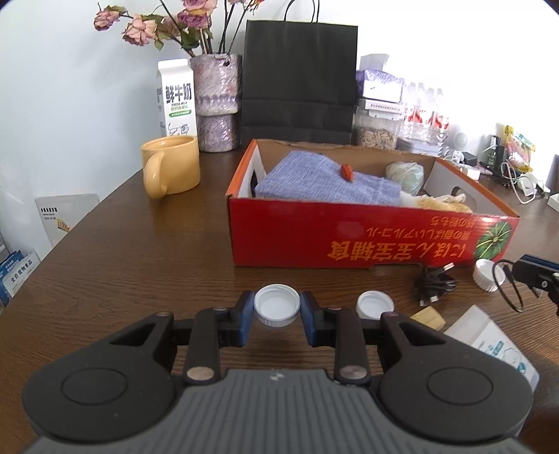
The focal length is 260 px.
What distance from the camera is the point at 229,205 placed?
0.682ft

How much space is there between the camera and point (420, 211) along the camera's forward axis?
0.20m

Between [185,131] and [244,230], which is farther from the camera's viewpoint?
[185,131]

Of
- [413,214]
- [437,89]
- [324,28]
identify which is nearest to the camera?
[413,214]

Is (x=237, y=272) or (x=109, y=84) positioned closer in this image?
(x=237, y=272)

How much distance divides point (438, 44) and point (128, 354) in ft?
2.94

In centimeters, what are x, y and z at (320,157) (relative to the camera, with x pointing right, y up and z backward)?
(5.2, 9.1, -30.2)

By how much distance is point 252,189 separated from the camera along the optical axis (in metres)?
0.30

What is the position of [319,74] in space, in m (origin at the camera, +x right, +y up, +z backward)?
(0.093, 0.354, -0.499)

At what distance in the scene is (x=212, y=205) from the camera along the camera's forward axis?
356 millimetres

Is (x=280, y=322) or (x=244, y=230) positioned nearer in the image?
(x=280, y=322)

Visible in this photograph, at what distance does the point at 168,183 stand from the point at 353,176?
0.27 metres

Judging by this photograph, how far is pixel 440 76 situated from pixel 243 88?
576 millimetres

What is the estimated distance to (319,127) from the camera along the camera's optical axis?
56.1 centimetres

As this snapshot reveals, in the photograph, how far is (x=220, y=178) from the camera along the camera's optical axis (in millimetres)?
446

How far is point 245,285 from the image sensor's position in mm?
225

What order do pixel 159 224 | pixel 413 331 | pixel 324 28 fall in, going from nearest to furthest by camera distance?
pixel 413 331, pixel 159 224, pixel 324 28

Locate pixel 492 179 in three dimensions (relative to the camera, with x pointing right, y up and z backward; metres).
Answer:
(0.667, 0.167, -0.594)

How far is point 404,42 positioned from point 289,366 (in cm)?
79.4

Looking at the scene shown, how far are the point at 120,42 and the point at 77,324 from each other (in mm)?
790

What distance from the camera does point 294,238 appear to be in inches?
8.76

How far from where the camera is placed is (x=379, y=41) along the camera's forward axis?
0.52 metres

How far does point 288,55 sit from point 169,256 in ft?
1.63
